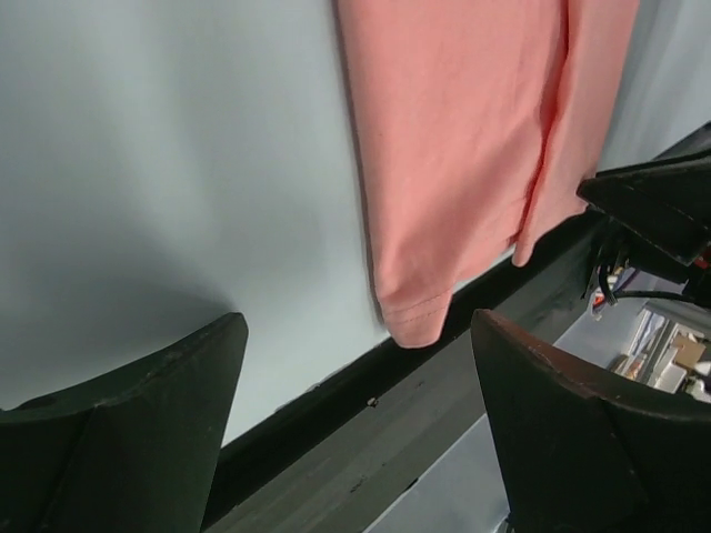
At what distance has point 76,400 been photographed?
0.07 meters

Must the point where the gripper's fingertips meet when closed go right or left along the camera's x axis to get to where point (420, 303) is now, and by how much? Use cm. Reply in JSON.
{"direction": "right", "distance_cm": 3.0}

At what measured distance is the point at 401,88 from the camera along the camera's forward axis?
0.15 m

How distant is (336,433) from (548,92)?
0.21m

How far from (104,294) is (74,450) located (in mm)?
63

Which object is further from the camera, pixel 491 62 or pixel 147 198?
pixel 491 62

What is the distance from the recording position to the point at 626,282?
533mm

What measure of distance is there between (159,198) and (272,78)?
46 mm

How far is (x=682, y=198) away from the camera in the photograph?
0.887 feet

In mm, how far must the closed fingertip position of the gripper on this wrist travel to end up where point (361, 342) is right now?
61

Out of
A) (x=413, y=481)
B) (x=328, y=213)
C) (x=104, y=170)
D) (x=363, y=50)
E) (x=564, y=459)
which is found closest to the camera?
(x=564, y=459)

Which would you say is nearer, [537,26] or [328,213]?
[328,213]

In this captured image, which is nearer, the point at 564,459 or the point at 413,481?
the point at 564,459

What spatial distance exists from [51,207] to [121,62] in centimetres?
3.7

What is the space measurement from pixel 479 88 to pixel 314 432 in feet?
0.58

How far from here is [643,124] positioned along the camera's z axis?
37.0 cm

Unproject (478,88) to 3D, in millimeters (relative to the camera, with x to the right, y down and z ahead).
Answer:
(51, -79, 187)

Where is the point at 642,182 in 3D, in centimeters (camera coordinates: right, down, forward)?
(18.6, -5.7, 28.2)

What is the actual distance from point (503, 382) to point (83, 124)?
12.1 cm

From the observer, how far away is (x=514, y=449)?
0.11 m

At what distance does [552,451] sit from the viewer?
3.46 inches

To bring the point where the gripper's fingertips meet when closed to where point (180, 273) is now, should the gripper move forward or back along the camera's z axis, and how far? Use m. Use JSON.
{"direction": "back", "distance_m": 0.021}

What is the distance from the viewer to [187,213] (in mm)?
122

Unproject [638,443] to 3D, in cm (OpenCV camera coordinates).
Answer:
(3.9, 2.5, 6.1)

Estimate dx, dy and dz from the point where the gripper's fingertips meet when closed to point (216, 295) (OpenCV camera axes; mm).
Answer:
(-45, -9, -9)

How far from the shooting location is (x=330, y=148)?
0.15m

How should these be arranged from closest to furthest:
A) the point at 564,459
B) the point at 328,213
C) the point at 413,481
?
the point at 564,459, the point at 328,213, the point at 413,481
